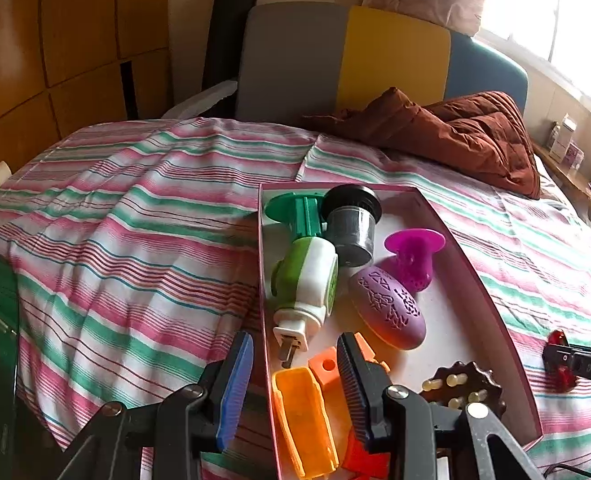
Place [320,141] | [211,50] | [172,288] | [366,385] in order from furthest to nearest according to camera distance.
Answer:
[211,50] > [320,141] > [172,288] > [366,385]

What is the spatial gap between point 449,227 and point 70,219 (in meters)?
0.495

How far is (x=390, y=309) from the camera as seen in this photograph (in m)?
0.179

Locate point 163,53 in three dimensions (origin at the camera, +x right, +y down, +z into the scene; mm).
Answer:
(-645, -947, 1032)

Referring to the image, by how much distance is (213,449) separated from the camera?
0.058 m

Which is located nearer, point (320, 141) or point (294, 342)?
point (294, 342)

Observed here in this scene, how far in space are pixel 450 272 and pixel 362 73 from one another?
84.8 centimetres

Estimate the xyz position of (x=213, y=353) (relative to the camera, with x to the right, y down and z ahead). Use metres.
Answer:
(-0.056, 0.077, 0.173)

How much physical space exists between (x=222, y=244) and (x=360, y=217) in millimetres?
131

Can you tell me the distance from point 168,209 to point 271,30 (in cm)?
87.7

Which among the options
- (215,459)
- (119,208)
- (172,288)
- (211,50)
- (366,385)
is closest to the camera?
(366,385)

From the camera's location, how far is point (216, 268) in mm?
238

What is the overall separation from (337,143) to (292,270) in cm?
33.8

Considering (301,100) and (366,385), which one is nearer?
(366,385)

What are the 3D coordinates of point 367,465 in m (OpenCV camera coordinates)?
(0.040, 0.123, 0.111)

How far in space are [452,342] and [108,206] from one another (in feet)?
1.352

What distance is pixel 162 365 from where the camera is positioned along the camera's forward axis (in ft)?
0.533

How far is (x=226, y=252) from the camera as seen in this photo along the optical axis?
0.253m

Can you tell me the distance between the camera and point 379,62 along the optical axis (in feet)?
2.563

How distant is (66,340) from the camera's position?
160mm

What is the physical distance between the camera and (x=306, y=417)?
12.9 centimetres

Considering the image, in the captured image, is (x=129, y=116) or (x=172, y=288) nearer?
(x=172, y=288)

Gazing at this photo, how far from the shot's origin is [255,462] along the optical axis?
4.85 inches
